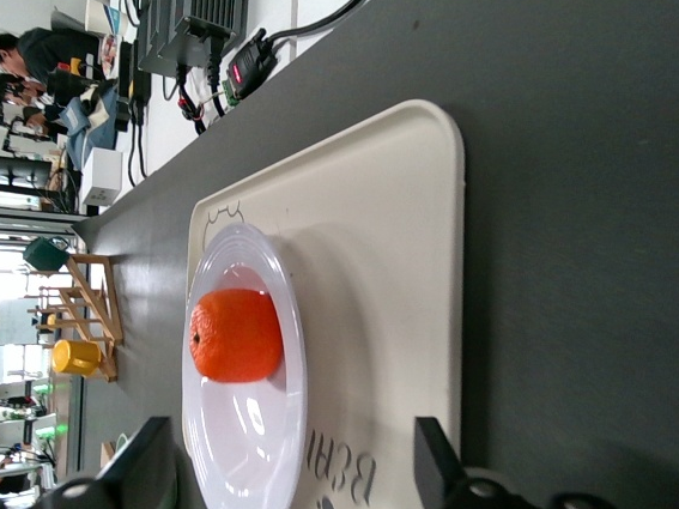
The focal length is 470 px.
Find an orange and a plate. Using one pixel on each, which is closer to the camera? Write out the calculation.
Orange: pixel (236, 343), depth ≈ 30.9 cm
Plate: pixel (244, 428), depth ≈ 38.0 cm
Comparison: 30.9 < 38.0
Closer: orange
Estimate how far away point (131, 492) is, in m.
0.12
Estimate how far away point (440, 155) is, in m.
0.22
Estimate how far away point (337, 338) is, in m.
0.29
